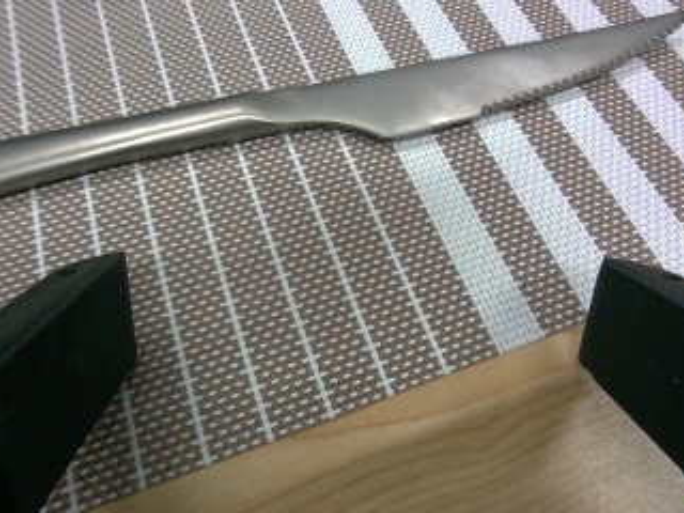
estimated 3D distance, the pale wooden table at (458, 449) to the long dull-steel table knife at (289, 114): 0.08 meters
the long dull-steel table knife at (289, 114) z distance from camera: 0.12 meters
the spot at (238, 52) vs the spot at (623, 360) nearer: the spot at (623, 360)
estimated depth of the spot at (676, 308): 0.07 meters
the brown-and-white woven placemat at (289, 278) distance from lens: 0.10 meters
depth to the pale wooden table at (458, 449): 0.09 meters
